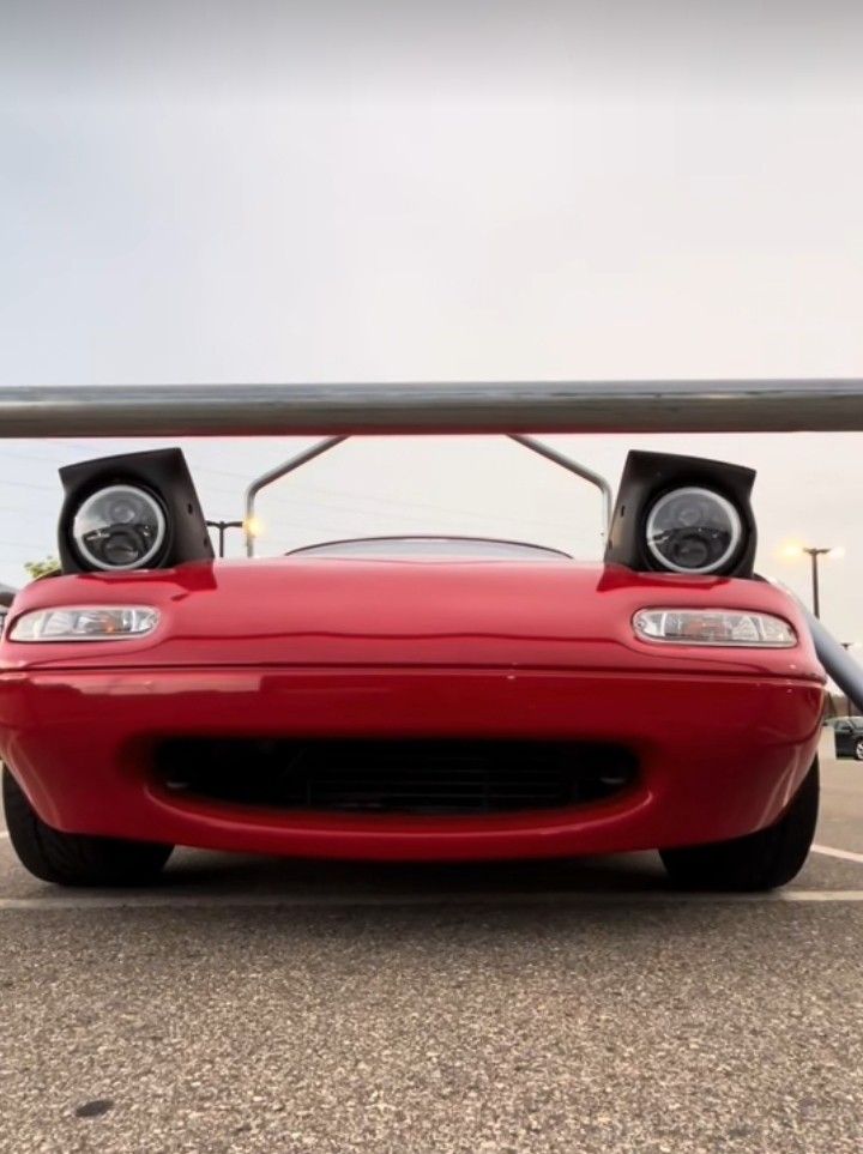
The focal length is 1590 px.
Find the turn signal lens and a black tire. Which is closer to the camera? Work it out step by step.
Turn signal lens: at (713, 628), depth ≈ 266.2 cm
Black tire: at (753, 850), depth ≈ 296.8 cm
Comparison: 266.2 < 296.8
Answer: turn signal lens
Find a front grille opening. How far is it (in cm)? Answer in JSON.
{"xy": [397, 774], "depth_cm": 277.4}
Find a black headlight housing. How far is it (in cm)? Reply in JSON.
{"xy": [131, 514], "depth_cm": 289.8}
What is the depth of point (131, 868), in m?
3.08
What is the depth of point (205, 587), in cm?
272.4
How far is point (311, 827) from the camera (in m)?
2.65
